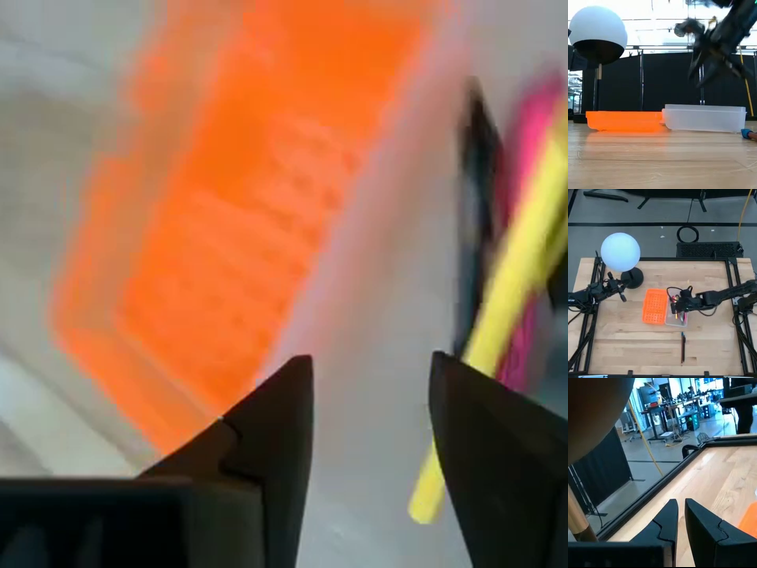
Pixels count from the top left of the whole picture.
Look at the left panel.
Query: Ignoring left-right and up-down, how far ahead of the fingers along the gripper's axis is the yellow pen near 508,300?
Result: 3.8 cm
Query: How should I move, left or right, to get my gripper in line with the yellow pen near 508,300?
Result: right
